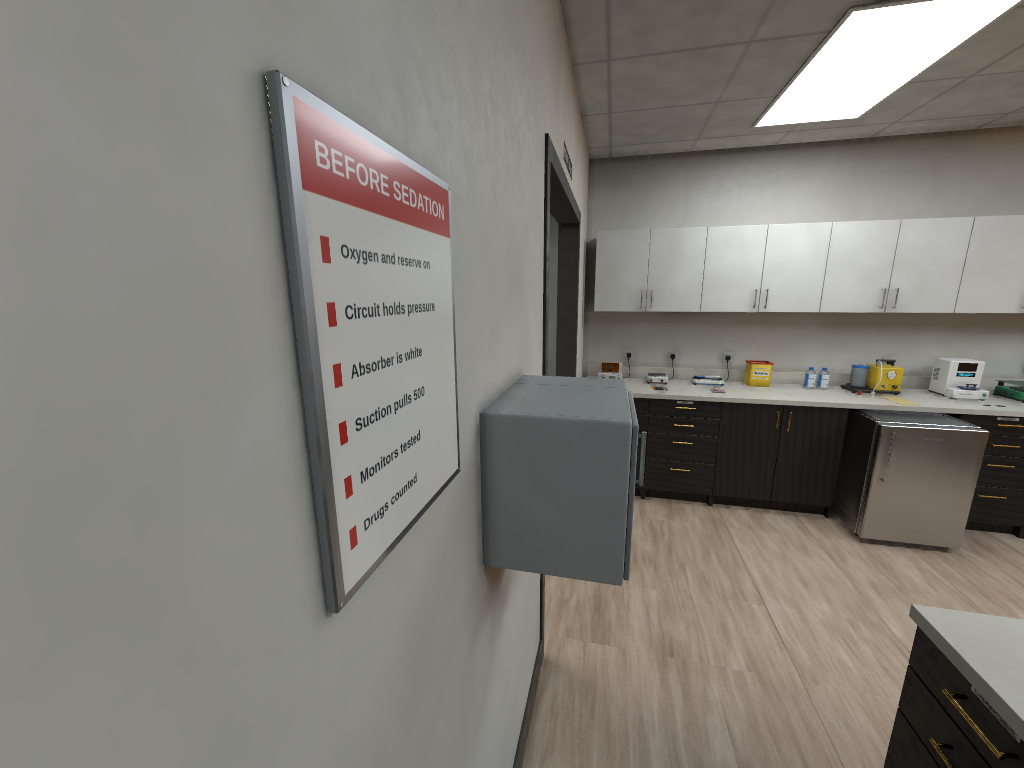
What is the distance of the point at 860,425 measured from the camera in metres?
2.763

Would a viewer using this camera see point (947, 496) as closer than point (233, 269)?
No

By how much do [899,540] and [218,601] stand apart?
3689 millimetres

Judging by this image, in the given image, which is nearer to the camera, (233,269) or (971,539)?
(233,269)

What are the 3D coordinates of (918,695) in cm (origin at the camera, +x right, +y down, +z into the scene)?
(99.9, 76.6, 101.8)

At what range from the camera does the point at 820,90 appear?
2.250m

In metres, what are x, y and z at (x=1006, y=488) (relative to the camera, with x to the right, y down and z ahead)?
(3.235, 0.684, 2.710)

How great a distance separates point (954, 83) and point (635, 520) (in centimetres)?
308.7

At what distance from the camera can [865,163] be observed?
3.012 metres

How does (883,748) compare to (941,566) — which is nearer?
(883,748)

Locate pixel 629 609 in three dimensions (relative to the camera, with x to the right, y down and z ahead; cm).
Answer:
(61.4, 117.9, 216.6)

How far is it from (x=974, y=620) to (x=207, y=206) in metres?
1.610

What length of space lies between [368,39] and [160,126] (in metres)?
0.273

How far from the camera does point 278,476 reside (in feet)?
1.053

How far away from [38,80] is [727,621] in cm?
265.4

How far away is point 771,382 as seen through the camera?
343.4 cm

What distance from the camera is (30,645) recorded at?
0.606ft

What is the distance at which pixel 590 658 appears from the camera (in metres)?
1.877

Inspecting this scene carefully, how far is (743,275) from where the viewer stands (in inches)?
120.25

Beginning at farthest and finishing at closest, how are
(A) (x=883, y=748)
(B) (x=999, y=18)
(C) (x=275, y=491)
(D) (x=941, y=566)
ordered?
(D) (x=941, y=566) → (B) (x=999, y=18) → (A) (x=883, y=748) → (C) (x=275, y=491)

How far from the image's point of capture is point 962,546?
2.684 metres

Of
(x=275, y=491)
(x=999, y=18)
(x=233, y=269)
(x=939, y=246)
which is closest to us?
(x=233, y=269)

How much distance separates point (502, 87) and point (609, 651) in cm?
218.2
